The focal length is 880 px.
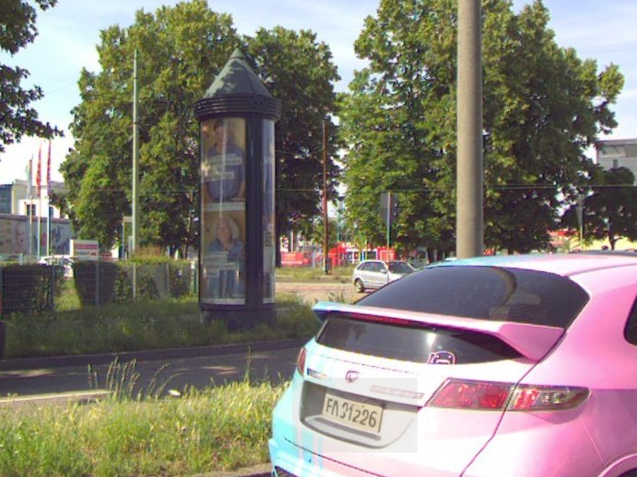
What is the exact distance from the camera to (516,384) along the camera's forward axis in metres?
3.56

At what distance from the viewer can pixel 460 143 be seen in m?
7.58

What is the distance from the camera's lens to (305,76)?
260 ft

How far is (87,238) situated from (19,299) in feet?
220

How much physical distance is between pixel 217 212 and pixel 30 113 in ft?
18.8

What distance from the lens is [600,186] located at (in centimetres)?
7550

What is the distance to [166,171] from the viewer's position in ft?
247

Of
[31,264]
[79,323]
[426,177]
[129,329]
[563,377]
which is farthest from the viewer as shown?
[426,177]

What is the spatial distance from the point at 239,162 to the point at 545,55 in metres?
56.0

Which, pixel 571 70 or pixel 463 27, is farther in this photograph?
pixel 571 70

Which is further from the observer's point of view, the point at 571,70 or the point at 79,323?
the point at 571,70

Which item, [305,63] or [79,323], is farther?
[305,63]

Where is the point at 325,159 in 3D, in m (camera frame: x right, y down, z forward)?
(0.46, -6.81, 79.95)

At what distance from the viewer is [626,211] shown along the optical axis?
7785cm

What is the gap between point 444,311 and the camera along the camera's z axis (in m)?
3.86

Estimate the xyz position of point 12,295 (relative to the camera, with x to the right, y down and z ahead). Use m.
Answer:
(-3.53, 0.64, 9.83)

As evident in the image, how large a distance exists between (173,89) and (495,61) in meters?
25.6

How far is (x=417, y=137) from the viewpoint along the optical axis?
69.9m

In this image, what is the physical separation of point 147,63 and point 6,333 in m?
65.6

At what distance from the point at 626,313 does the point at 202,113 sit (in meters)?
13.3

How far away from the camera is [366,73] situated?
7171cm

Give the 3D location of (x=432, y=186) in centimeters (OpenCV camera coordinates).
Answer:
(805, -365, 6650)

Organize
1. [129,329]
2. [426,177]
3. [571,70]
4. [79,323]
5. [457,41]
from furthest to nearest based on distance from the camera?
[571,70] > [426,177] > [79,323] > [129,329] > [457,41]
